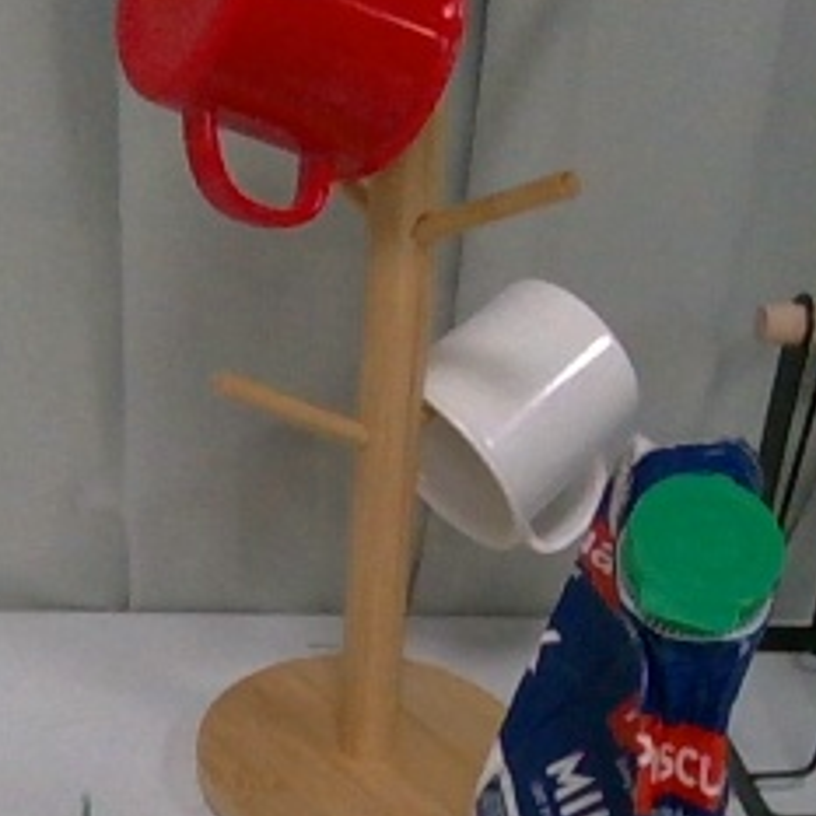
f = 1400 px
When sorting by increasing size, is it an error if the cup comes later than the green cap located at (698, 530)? No
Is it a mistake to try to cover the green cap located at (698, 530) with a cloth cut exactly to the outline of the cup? No
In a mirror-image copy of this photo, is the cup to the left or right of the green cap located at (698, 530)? Right
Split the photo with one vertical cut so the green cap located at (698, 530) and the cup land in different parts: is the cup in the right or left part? Left
